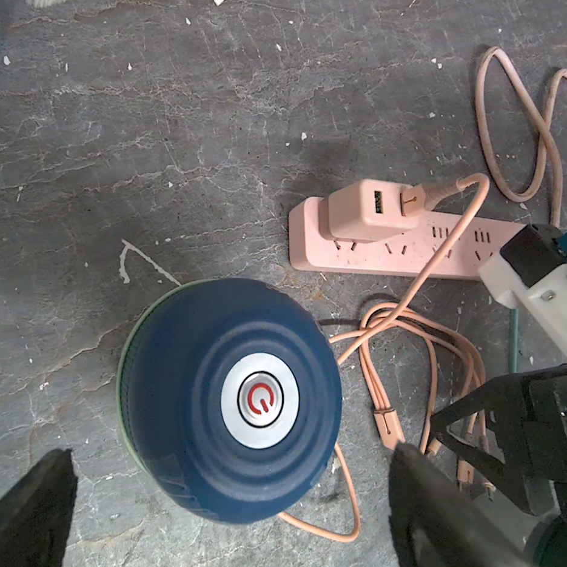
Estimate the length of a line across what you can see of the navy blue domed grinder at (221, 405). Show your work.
Actual size ≈ 7.8 cm
Edge pixels: (147, 471), (315, 322)
Size in pixels = √((315 − 147)² + (471 − 322)²) = 225 px
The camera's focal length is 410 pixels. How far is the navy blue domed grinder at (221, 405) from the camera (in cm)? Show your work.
Distance = focal length × actual size ÷ size in pixels = 410 × 7.8 ÷ 225 = 14.2 cm
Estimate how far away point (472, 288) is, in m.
0.34
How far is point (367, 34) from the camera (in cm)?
35.2
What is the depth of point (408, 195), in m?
0.23
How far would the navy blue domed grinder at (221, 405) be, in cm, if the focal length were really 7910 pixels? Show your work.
Distance = focal length × actual size ÷ size in pixels = 7910 × 7.8 ÷ 225 = 274.2 cm
